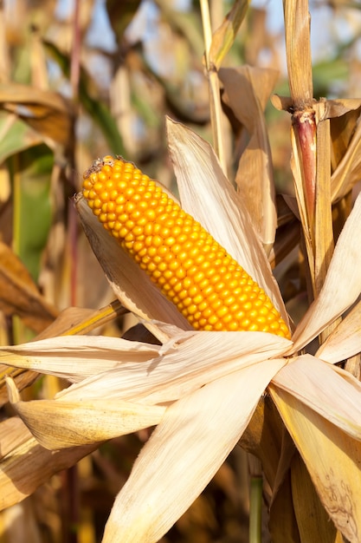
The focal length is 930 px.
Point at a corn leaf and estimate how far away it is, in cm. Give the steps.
Location: (219, 206)
Endpoints: (167, 121), (286, 320)
Apparent size = √((286 − 167)² + (320 − 121)²) = 232 px
True size ≈ 17.3 cm
Depth = focal length × true size / apparent size = 930 × 17.3 / 232 = 69.3 cm
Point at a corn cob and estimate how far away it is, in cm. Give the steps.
Location: (177, 251)
Endpoints: (89, 168), (288, 336)
Apparent size = √((288 − 89)² + (336 − 168)²) = 260 px
True size ≈ 17.8 cm
Depth = focal length × true size / apparent size = 930 × 17.8 / 260 = 63.7 cm
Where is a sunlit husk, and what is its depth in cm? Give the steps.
Location: (182, 367)
Endpoints: (57, 396), (287, 341)
Apparent size = √((287 − 57)² + (396 − 341)²) = 236 px
True size ≈ 15.6 cm
Depth = focal length × true size / apparent size = 930 × 15.6 / 236 = 61.5 cm
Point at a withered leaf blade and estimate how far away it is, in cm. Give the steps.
Location: (257, 149)
Endpoints: (245, 66), (267, 251)
Apparent size = √((267 − 245)² + (251 − 66)²) = 186 px
True size ≈ 15.1 cm
Depth = focal length × true size / apparent size = 930 × 15.1 / 186 = 75.5 cm
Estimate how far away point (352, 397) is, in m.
0.581
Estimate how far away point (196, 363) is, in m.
0.608
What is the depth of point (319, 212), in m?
0.646
